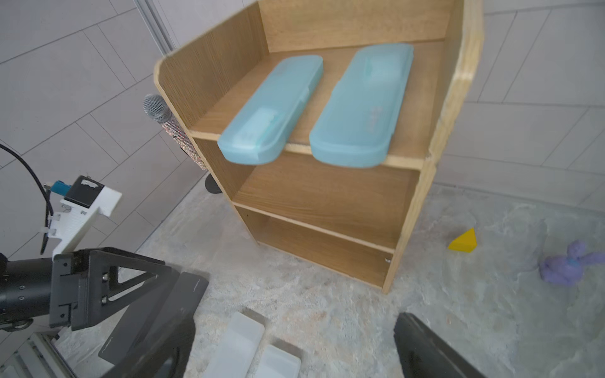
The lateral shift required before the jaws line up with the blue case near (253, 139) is 4.6 centimeters left.
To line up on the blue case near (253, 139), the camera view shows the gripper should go up.
